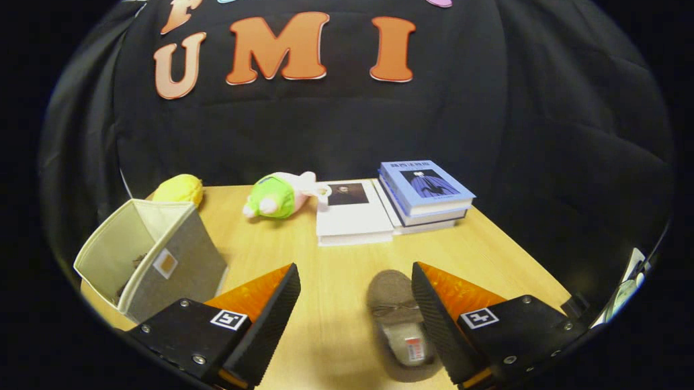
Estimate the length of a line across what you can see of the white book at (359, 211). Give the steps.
True size ≈ 16.1 cm
Opposite edges: (316, 214), (385, 210)
Size in pixels = √((385 - 316)² + (214 - 210)²) = 69 px
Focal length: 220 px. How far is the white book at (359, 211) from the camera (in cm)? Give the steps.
Distance = focal length · true size / size in pixels = 220 · 16.1 / 69 = 51.3 cm
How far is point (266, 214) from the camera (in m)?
0.479
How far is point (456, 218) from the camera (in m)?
0.467
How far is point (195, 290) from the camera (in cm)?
21.5
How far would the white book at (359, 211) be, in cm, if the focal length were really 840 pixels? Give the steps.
Distance = focal length · true size / size in pixels = 840 · 16.1 / 69 = 196.0 cm
